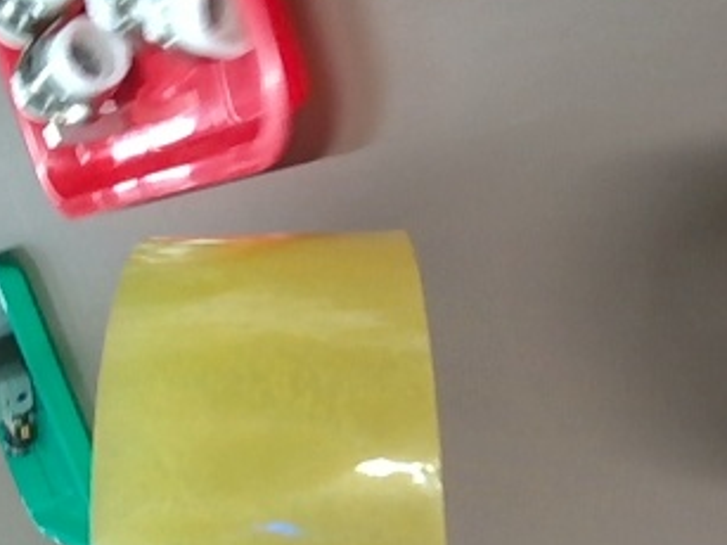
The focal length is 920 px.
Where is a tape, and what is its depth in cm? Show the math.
Pixel: (268, 503)
Edges: (92, 541), (440, 526)
Apparent size = sqrt((440 - 92)**2 + (541 - 526)**2) = 348 px
True size ~ 4.7 cm
Distance = focal length * true size / apparent size = 920 * 4.7 / 348 = 12.4 cm
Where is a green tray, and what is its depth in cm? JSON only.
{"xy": [58, 515], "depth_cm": 105.7}
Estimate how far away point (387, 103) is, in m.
0.390
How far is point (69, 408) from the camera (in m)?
0.898
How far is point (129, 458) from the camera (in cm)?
12.5
